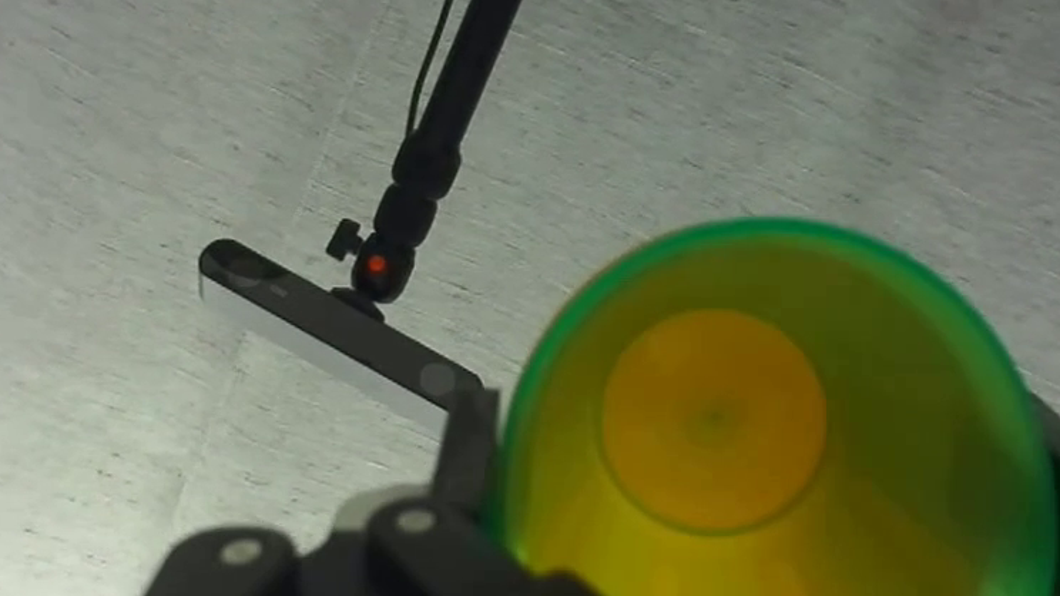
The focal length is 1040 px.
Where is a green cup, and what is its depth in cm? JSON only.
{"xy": [757, 595], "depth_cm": 16.9}
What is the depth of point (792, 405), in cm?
17.2
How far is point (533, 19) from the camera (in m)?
0.997
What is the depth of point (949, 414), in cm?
15.3
